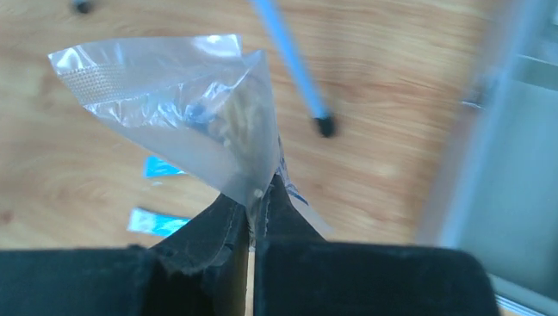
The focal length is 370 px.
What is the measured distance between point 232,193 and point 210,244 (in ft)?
0.117

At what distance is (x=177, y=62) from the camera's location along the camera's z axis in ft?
0.387

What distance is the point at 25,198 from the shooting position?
16.96 inches

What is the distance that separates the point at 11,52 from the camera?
47.4 centimetres

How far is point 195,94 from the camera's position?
115 millimetres

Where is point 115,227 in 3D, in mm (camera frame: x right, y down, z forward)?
(-179, 76, 402)

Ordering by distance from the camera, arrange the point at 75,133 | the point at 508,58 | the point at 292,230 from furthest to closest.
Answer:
1. the point at 75,133
2. the point at 508,58
3. the point at 292,230

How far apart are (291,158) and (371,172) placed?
0.260 feet

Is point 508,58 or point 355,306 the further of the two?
point 508,58

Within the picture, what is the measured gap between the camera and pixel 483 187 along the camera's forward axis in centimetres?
25.9

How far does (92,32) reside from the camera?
0.454 meters

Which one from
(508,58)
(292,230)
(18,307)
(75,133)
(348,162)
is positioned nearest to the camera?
(18,307)

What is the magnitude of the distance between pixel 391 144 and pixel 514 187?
12.2 cm

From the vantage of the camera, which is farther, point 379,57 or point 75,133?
point 75,133

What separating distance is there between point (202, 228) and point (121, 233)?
1.151 feet

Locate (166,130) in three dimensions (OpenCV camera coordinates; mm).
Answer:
(-34, -8, 110)

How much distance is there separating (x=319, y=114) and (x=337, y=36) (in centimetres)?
10.1

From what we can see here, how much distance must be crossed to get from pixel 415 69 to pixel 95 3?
0.404 m

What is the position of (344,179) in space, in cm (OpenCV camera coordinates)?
(6.4, 2.1, 36.4)

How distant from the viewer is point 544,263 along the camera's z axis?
0.249 metres

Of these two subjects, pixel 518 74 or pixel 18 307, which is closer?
pixel 18 307

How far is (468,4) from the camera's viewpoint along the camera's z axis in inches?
14.53

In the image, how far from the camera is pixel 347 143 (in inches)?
14.55
